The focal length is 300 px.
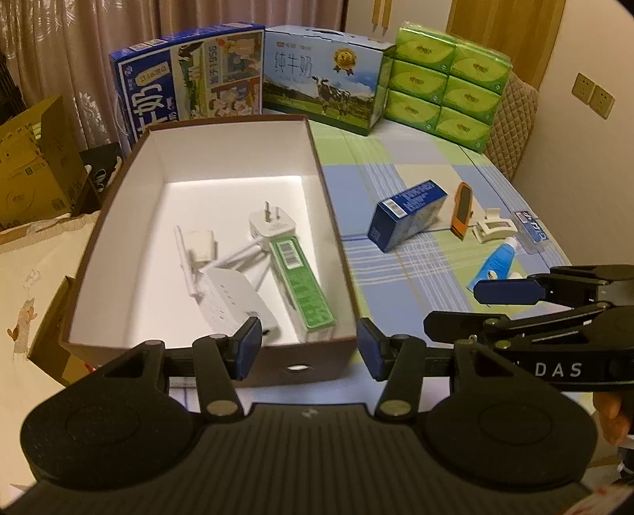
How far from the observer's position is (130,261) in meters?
0.318

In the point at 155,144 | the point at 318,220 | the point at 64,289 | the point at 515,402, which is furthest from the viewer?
the point at 64,289

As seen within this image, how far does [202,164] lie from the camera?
17.23 inches

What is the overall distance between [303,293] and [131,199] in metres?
0.252

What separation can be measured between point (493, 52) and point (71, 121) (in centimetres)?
185.2

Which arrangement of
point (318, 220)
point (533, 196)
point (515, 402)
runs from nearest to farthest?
point (515, 402), point (318, 220), point (533, 196)

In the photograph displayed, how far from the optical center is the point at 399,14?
720 mm

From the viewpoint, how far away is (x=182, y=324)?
0.309 metres

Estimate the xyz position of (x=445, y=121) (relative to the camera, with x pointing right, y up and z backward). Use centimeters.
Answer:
(32.1, 30.5, -59.5)

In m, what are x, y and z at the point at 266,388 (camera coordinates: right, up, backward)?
(-0.044, -0.138, -0.273)

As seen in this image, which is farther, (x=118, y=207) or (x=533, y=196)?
(x=533, y=196)

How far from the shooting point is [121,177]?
298 mm

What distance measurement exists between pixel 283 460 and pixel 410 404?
0.108ft

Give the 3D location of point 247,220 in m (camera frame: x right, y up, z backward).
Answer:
(-0.089, 0.045, -0.418)

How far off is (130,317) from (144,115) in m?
0.326

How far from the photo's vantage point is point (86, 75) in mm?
960

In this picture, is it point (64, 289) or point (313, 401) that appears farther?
point (64, 289)

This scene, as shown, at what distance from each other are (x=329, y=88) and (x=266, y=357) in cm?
54.3

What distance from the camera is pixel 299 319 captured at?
27.2 cm

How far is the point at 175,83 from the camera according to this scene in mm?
398

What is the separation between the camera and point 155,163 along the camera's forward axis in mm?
409

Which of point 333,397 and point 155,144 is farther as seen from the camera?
point 155,144

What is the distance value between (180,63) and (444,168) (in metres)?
0.538
